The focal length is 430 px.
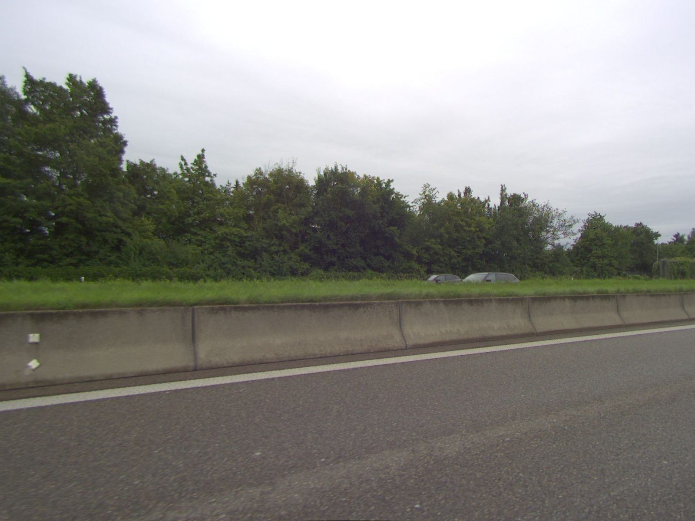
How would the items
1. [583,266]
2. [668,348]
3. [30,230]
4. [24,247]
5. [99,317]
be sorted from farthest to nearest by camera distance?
1. [583,266]
2. [30,230]
3. [24,247]
4. [668,348]
5. [99,317]

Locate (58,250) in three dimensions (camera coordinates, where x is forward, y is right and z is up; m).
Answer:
(29.98, -20.07, 0.68)

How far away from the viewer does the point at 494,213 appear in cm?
5647

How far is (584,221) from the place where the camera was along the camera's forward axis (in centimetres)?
7135

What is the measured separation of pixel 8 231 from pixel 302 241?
21798mm

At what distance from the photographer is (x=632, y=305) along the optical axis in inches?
455

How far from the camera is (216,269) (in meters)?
35.0

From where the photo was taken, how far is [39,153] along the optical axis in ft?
98.6

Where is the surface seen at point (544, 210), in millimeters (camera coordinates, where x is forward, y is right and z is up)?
(59798, 27667, 6746)

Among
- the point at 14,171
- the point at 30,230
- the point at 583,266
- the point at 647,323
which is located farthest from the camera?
the point at 583,266

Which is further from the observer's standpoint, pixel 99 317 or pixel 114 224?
pixel 114 224

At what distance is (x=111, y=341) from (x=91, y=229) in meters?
31.1

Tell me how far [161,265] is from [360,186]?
62.8 ft

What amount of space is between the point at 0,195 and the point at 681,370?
124 ft

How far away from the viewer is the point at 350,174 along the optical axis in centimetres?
4418

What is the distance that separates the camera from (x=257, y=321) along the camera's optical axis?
634 centimetres

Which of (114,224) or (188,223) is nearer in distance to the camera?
(114,224)

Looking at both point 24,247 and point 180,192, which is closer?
point 24,247

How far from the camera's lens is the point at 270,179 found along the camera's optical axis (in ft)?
133

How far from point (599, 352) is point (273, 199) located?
36.4 metres

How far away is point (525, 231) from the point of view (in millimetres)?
59987

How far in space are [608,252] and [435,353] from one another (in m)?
73.3

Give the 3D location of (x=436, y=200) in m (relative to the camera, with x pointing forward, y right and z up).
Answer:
(49.75, 10.37, 6.73)
